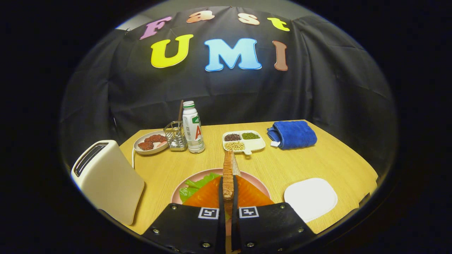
**Question:** Hey, how wide's the white bottle?
**Answer:** I'd say 5.8cm.

**Question:** How far apart, point to point, are the leafy greens @ (196,187) and the white tray @ (310,198)?
**Answer:** My estimate is 27.8cm.

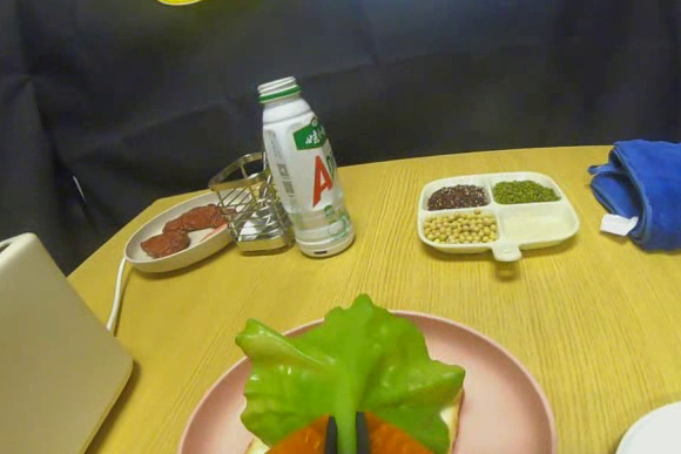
**Question:** How far apart, point to point, are the pink plate @ (508,418) and the leafy greens @ (345,368)?
**Answer:** My estimate is 10.4cm.

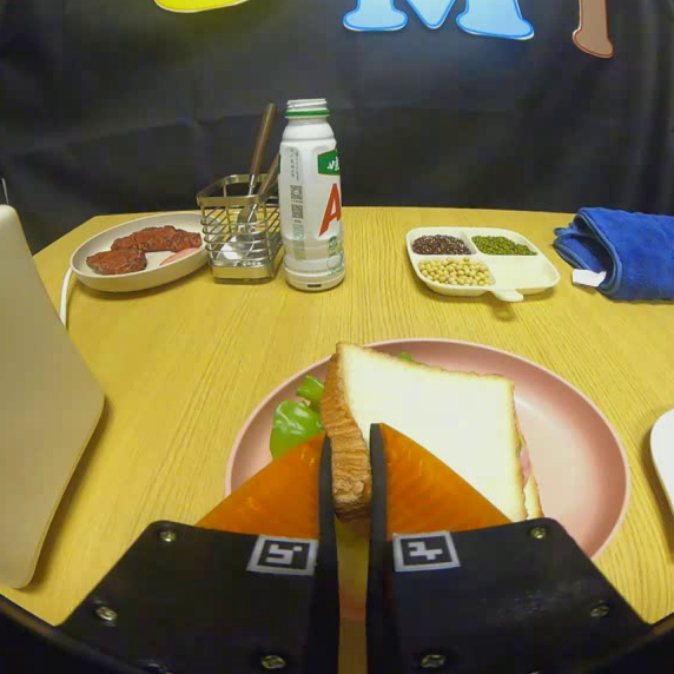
**Question:** How far apart, point to point, are the metal cutlery holder @ (239,228) and the wooden table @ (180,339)?
**Answer:** My estimate is 14.7cm.

